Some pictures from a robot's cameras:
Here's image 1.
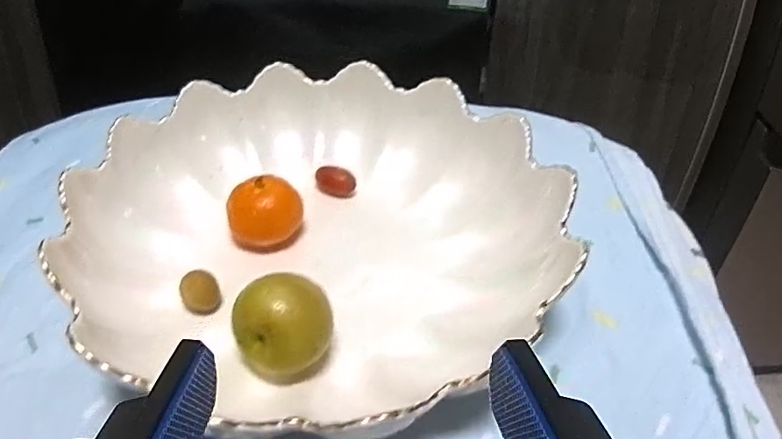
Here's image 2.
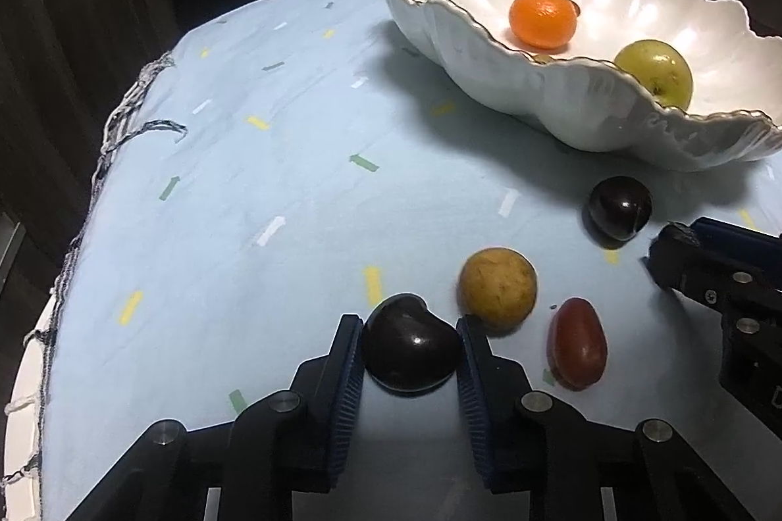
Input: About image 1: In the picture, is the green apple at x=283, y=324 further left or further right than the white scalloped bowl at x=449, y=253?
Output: left
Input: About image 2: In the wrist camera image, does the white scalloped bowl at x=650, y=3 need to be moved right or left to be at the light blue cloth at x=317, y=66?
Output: left
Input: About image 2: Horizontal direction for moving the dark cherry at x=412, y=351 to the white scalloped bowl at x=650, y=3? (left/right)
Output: right
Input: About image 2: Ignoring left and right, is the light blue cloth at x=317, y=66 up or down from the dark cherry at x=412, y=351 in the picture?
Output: up
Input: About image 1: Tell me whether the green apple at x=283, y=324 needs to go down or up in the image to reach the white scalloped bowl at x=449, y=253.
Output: up
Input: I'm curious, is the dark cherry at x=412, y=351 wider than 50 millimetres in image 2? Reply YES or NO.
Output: NO.
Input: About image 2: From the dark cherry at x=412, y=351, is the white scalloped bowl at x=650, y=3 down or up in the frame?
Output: up
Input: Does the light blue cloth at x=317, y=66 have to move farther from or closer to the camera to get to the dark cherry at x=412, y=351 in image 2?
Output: closer
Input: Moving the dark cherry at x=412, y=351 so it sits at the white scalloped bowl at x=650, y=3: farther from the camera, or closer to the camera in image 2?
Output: farther
